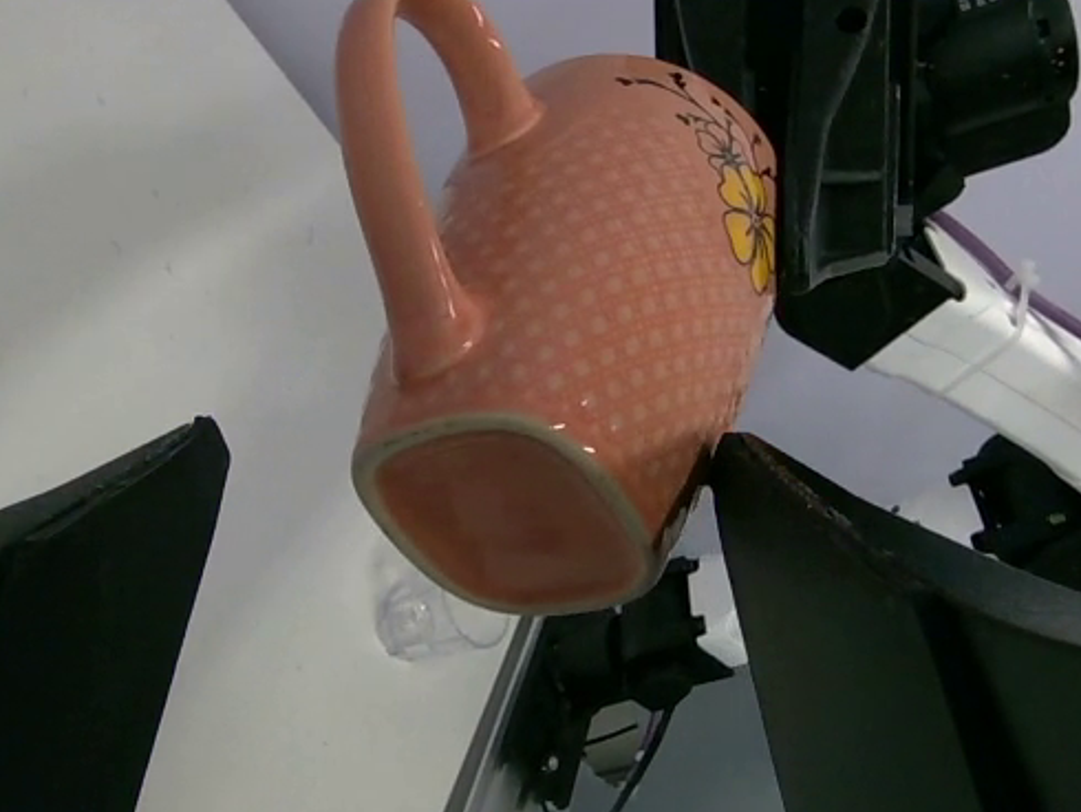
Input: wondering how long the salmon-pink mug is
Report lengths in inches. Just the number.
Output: 4.5
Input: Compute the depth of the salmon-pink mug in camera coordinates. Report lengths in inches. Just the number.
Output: 5.6
